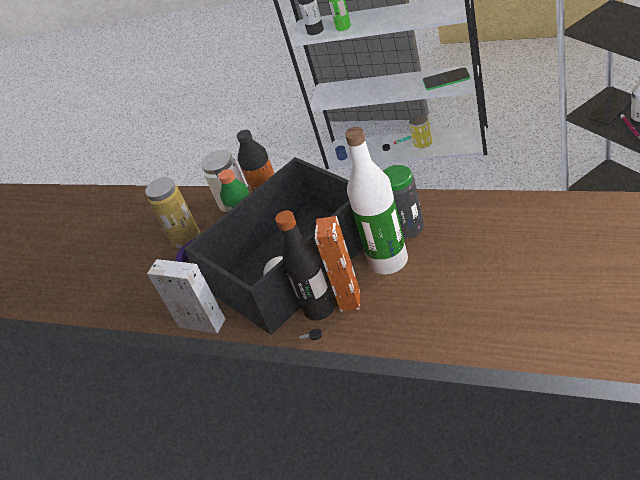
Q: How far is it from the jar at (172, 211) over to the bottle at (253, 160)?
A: 0.19 m
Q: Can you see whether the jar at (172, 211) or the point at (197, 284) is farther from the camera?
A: the jar at (172, 211)
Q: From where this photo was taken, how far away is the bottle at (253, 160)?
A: 1.51 m
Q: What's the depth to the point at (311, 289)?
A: 1.28 m
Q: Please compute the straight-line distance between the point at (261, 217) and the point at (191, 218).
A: 0.16 m
